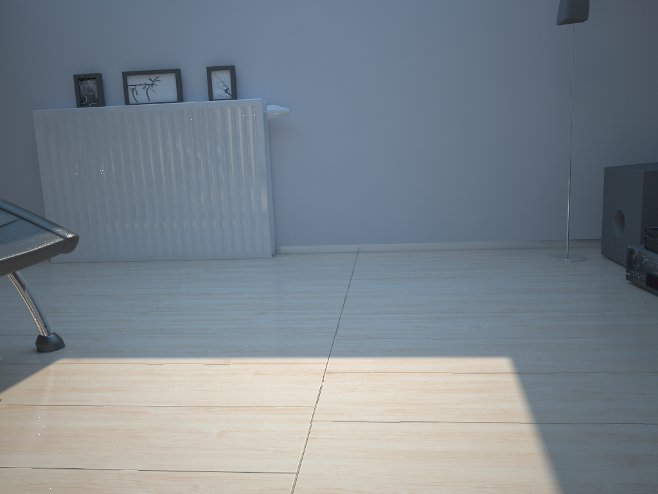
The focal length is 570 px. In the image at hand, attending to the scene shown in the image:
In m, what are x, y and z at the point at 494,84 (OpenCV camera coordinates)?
(0.81, -0.79, 2.79)

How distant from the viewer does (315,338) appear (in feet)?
5.45

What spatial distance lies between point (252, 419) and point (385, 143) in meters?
1.98

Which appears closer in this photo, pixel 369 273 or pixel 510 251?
pixel 369 273

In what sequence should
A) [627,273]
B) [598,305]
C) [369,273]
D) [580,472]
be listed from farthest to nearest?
[369,273] → [627,273] → [598,305] → [580,472]

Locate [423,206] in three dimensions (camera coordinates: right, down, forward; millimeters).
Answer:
(487, -209, 2925)

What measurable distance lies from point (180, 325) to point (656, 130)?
94.2 inches

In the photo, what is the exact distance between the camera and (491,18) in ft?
8.98

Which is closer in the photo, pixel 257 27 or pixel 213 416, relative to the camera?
pixel 213 416

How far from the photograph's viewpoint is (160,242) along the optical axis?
2971 mm

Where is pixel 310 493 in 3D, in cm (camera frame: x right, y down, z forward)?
(-3, 39, 91)

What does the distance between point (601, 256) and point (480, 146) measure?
0.77 m

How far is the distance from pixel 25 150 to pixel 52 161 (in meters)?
0.26

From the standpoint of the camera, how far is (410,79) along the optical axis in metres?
2.82

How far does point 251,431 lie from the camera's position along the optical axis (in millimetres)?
1122

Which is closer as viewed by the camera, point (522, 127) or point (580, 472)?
point (580, 472)

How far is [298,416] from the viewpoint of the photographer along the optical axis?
1177 mm

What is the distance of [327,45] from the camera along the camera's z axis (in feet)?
9.30

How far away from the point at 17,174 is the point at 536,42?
2.79m

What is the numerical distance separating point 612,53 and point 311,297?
189 centimetres

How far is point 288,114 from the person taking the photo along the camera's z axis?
2.91 meters

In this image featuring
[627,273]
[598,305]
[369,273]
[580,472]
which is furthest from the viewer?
[369,273]

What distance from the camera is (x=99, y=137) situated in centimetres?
290
